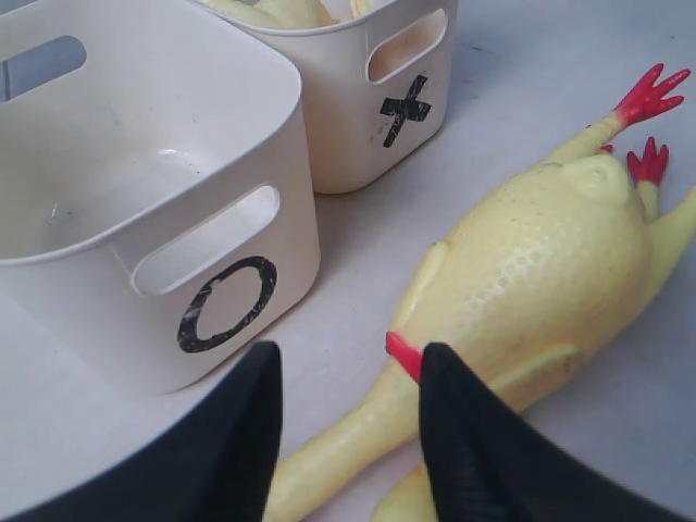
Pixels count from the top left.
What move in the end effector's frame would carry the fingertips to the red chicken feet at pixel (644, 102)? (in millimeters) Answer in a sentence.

Measured from the fingertips in gripper coordinates, the red chicken feet at pixel (644, 102) lies 163 millimeters right, 37 millimeters up and 205 millimeters forward.

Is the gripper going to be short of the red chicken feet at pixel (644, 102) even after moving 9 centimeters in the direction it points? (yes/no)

Yes.

